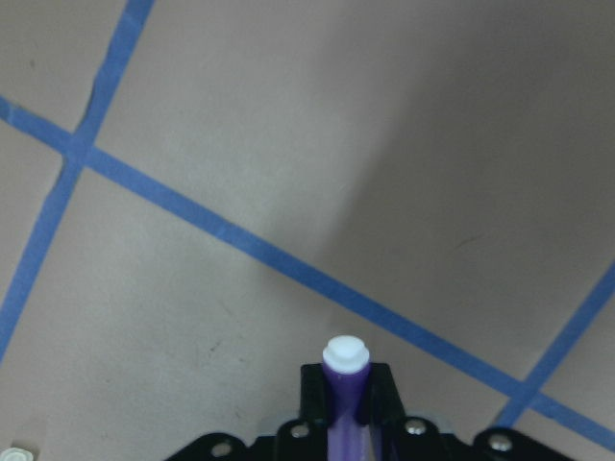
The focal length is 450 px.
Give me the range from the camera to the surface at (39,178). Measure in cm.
23.0
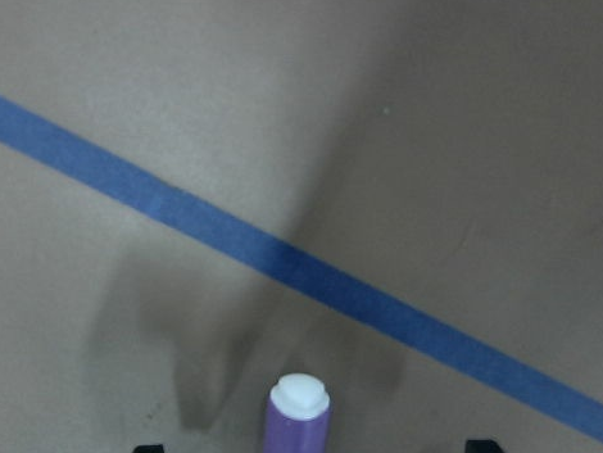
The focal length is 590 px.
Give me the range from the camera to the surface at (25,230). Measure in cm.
14.3
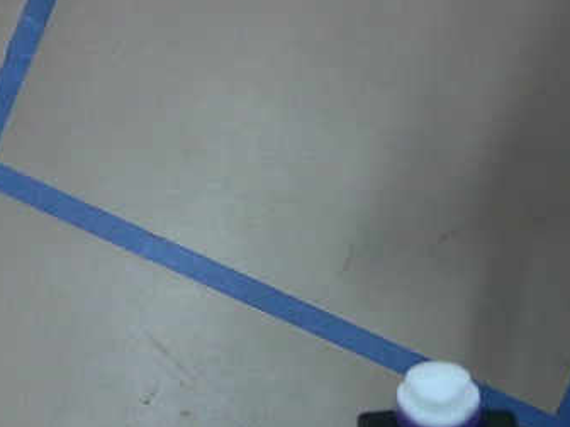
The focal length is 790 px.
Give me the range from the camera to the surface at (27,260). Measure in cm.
31.1
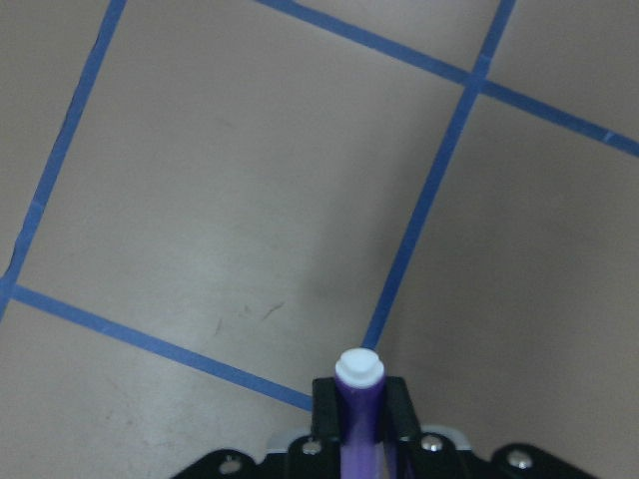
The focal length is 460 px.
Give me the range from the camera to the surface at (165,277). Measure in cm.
31.0
